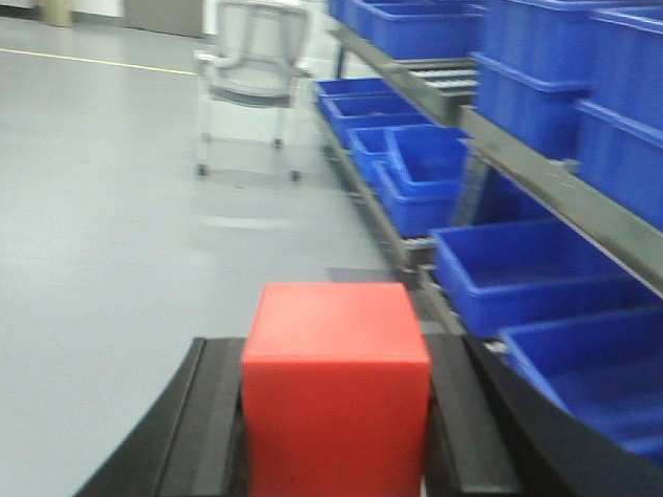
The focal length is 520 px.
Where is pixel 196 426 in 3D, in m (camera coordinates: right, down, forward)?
(-0.022, 0.029, 0.086)

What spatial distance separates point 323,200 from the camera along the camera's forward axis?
248.5cm

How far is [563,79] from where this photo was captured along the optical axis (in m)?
1.08

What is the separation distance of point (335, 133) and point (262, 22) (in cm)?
67.8

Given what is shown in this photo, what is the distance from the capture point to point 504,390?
0.09 meters

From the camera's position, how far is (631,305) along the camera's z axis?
1434 mm

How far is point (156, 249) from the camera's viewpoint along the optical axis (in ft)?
6.31

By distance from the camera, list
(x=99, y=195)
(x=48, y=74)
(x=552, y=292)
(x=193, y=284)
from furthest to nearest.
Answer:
(x=48, y=74) > (x=99, y=195) > (x=193, y=284) > (x=552, y=292)

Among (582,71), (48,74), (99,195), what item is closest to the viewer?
(582,71)

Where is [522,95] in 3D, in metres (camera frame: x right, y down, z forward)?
(0.432, -0.345, 1.169)

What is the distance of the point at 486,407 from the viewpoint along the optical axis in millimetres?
93

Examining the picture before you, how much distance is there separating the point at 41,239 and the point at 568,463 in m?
2.10

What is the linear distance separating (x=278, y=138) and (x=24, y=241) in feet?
5.05

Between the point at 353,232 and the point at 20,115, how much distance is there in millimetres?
1983

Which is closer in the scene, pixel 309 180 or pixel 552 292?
pixel 552 292

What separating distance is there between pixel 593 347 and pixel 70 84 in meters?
3.42

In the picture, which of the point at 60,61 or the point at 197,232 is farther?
the point at 60,61

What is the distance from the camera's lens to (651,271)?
856mm

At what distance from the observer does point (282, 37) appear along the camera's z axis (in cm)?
224.7

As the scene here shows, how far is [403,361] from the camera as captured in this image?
92 millimetres

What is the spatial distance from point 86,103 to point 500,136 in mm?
2749

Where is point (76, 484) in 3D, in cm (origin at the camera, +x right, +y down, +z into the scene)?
(-53.9, 50.0, 112.4)

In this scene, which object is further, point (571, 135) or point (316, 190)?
point (316, 190)
